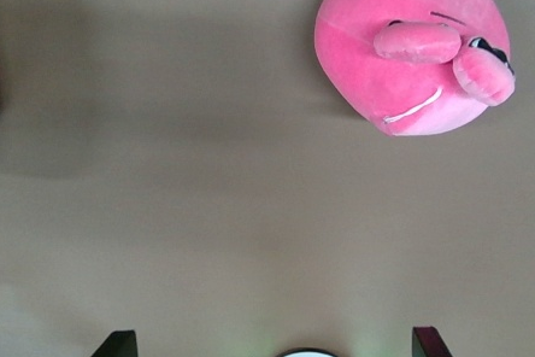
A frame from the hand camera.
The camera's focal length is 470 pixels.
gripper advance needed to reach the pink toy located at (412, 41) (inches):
7.3
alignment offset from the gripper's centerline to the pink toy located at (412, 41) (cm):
8.9 right, 12.9 up
